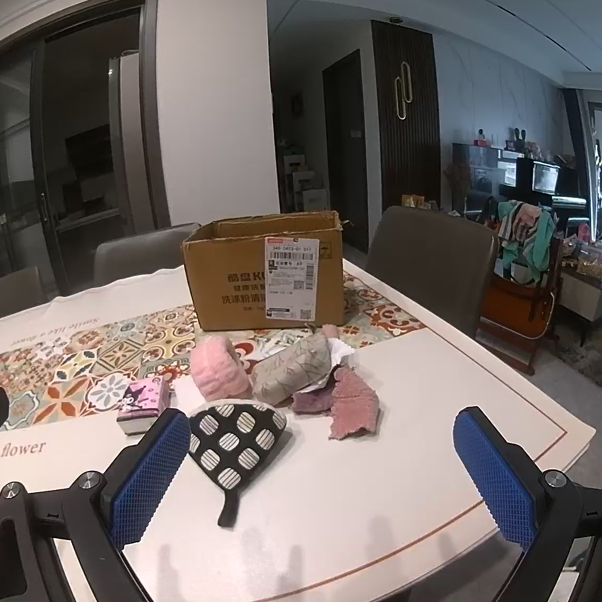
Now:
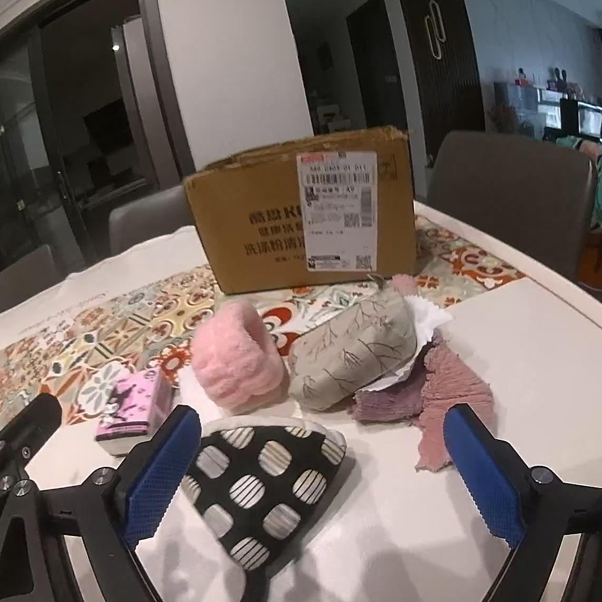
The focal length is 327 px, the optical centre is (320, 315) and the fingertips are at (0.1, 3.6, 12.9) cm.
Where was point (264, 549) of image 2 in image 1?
[238, 475]
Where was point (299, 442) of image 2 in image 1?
[260, 413]
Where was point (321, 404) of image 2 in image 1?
[272, 400]
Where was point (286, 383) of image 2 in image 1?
[250, 389]
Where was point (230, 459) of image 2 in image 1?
[219, 423]
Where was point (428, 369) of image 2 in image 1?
[336, 380]
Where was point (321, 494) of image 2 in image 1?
[272, 445]
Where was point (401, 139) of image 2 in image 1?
[337, 230]
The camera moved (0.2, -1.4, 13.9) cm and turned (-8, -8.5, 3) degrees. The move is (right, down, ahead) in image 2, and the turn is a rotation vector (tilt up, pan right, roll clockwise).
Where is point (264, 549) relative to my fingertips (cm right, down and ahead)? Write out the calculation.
In image 1: (238, 475)
Lens distortion: too large to triangulate
Depth by eye ≈ 12.9 cm
Right of the camera ≈ -2.8 cm
Down from the camera ≈ 11.5 cm
From the fingertips = (right, down, depth) - fingertips = (-2.8, 11.5, 12.9) - (0.1, 3.6, 12.9) = (-2.9, 7.9, 0.0) cm
If I closed now, would that point be between the fingertips? no
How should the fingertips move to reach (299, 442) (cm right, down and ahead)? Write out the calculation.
In image 1: (260, 413)
Lens distortion: small
Corrected for the turn = (260, 413) rotated by (8, 8.5, -3) degrees = (314, 365)
Shift in y = 365 - 442 = -77 px
Pixels from centre = 365 - 315 = 50 px
Depth = (focal length * move down - pixels from centre * move ahead) / shift = (327 * (-1.4) - 50 * 13.9) / (-77) = (-457.8 - 695) / (-77) = -1152.8 / (-77) = 15.0 cm
Right of the camera ≈ -1.0 cm
Down from the camera ≈ 6.1 cm
From the fingertips = (right, down, depth) - fingertips = (-1.0, 6.1, 15.0) - (0.1, 3.6, 12.9) = (-1.1, 2.5, 2.1) cm
If I closed now, would that point be between the fingertips? no
